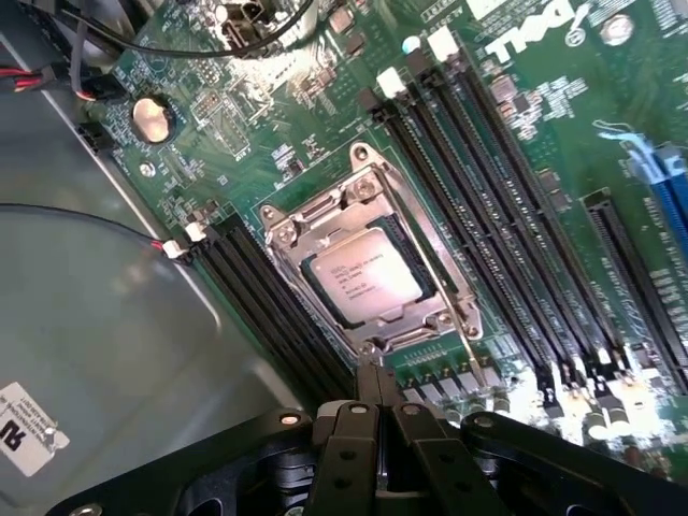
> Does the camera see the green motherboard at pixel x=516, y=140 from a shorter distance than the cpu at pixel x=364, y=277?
Yep.
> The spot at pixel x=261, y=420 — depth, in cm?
Approximately 10.3 centimeters.
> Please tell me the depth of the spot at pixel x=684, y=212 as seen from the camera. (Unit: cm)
Approximately 13.8 centimeters.
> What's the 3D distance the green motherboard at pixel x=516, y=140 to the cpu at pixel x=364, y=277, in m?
Approximately 0.084 meters.
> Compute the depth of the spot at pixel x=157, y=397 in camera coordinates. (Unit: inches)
Approximately 7.7 inches.
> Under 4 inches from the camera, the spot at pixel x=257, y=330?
Nope.
